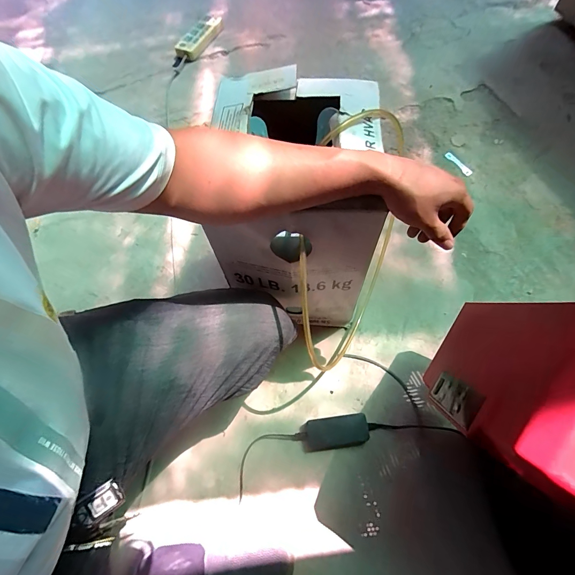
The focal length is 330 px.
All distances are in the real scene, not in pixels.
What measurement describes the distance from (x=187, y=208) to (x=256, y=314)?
203 millimetres

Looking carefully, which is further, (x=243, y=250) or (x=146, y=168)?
(x=243, y=250)

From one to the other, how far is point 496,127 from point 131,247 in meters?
1.082

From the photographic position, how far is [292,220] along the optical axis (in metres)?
0.407

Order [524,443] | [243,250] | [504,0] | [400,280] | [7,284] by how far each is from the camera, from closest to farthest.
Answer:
[7,284] < [524,443] < [243,250] < [400,280] < [504,0]

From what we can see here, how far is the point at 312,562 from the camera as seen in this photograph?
59.4 centimetres

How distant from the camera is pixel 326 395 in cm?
70.4

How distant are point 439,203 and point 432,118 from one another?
82.6 cm

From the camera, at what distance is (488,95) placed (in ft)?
3.296

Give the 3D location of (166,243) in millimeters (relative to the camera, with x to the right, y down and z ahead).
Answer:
(-318, -116, 860)

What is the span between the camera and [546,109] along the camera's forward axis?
952 mm

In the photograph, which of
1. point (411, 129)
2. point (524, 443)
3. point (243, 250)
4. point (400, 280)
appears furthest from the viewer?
point (411, 129)

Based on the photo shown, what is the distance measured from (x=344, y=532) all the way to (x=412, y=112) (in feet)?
3.529

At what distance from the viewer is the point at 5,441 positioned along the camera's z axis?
202mm

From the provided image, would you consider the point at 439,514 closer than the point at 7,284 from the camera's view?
No

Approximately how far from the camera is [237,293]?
53.0cm

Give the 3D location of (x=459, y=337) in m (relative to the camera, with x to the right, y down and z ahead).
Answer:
(0.275, 0.079, 0.526)

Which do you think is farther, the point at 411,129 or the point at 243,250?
the point at 411,129

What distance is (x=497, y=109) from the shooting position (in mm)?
979

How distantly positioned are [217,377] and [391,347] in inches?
16.84

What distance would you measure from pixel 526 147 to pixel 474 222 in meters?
0.311

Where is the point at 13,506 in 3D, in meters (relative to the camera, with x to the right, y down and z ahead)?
(-0.174, 0.139, 0.209)

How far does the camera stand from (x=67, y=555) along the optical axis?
0.319m
